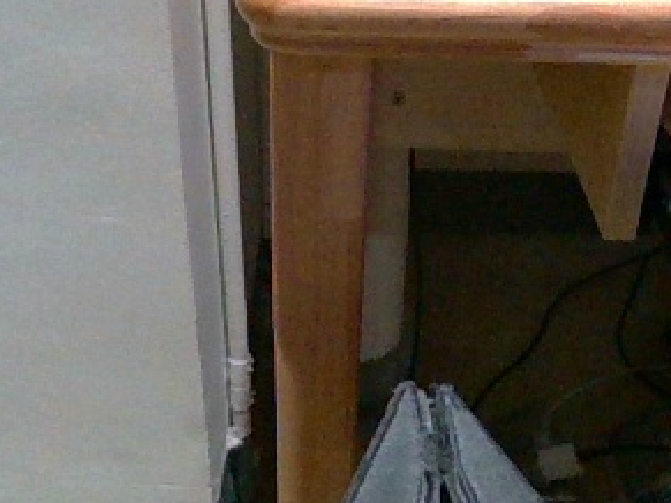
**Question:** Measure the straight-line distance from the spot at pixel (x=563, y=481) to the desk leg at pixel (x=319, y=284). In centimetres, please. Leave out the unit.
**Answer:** 81.2

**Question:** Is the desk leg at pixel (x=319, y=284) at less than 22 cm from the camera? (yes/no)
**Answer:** No

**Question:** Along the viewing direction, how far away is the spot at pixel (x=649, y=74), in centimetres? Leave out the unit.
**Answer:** 33.1

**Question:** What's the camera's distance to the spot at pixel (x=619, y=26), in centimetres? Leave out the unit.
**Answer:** 30.3

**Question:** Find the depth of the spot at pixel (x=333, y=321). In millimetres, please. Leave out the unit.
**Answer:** 403

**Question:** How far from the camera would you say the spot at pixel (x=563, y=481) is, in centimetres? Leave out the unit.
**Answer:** 110.8

